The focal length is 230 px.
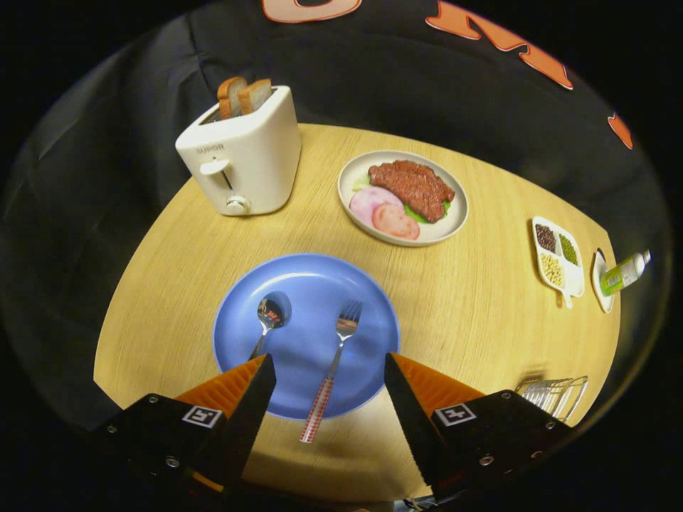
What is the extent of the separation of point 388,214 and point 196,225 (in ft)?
1.018

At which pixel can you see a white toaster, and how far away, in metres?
[242,156], 0.221 metres

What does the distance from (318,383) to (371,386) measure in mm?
58

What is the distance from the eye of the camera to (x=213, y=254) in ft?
1.004

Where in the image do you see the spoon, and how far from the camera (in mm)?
[267,320], 238 mm

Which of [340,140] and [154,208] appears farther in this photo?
[154,208]

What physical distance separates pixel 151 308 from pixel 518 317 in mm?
544

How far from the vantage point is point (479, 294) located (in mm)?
274

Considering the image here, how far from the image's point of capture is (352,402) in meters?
0.195

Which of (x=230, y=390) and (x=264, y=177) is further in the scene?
(x=264, y=177)

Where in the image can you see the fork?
[333, 363]

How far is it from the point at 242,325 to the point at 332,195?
0.257m

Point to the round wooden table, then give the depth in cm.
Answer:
(474, 313), 26.0 cm

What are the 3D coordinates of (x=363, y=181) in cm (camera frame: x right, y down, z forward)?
(3.6, -14.0, 36.5)

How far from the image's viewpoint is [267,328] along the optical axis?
0.783 ft

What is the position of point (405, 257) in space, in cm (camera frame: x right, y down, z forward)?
(8.5, 0.1, 30.4)

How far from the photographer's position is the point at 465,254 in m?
0.305

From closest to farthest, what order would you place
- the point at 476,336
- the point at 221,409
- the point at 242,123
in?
the point at 221,409
the point at 242,123
the point at 476,336

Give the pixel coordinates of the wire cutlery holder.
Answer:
(553,392)

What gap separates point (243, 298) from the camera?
0.836 feet

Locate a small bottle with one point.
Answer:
(625,272)

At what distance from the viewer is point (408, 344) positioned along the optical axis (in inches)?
9.63

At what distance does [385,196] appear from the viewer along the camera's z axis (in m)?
0.338
